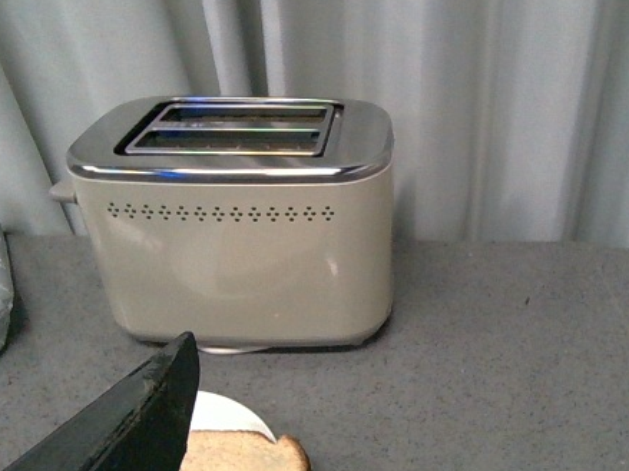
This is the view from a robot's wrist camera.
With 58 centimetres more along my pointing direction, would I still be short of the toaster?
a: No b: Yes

a

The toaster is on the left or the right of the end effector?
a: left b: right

a

